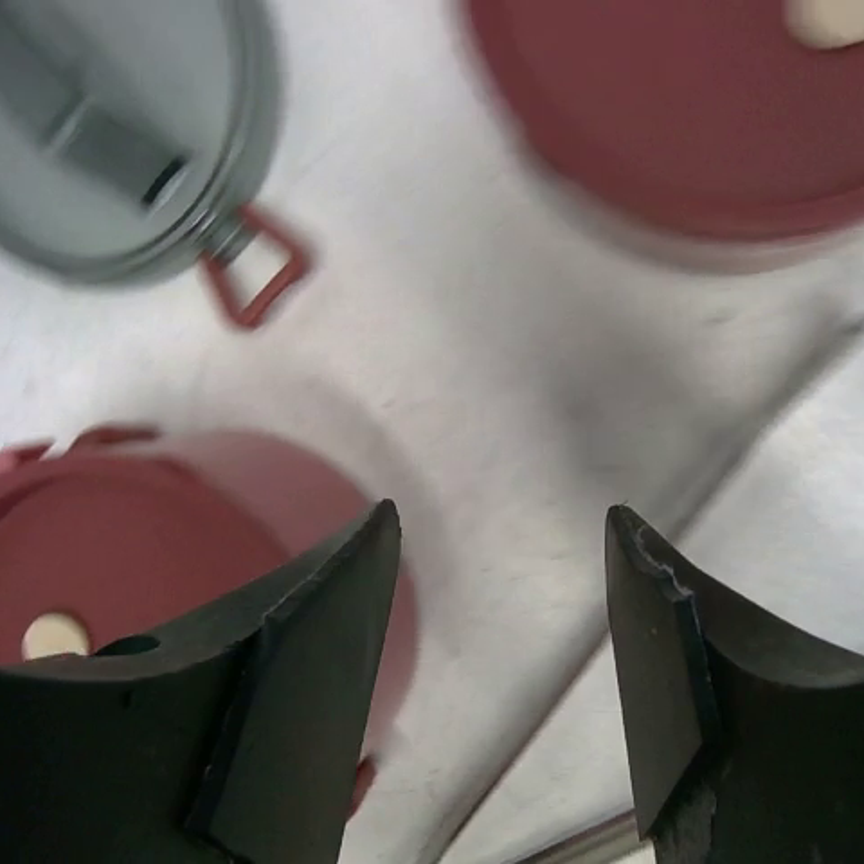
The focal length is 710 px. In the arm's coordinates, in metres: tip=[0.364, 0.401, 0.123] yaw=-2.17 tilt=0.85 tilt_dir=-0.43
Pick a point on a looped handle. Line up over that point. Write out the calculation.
Looped handle: at (243, 315)
Where the gripper would land: (566, 475)
Gap right in the image: about -0.113 m
Gap up in the image: about 0.055 m
Image right, in the arm's axes = (cos(yaw), sin(yaw)) = (cos(-2.17), sin(-2.17)) = (-0.564, -0.826)
Image up, in the arm's axes = (-sin(yaw), cos(yaw)) = (0.826, -0.564)
Move = gap right * image right + gap up * image up = -0.113 * (-0.564, -0.826) + 0.055 * (0.826, -0.564) = (0.109, 0.062) m
New position = tip + move = (0.364, 0.401) + (0.109, 0.062) = (0.473, 0.463) m
Length of the move = sqrt(0.109^2 + 0.062^2) = 0.125 m
Lined up already (within 0.02 m)? 0.125 >= 0.02, so no
